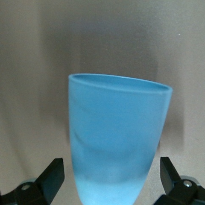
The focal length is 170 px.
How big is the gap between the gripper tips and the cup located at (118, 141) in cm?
The distance from the fingertips to the cup located at (118, 141) is 4.1 centimetres.

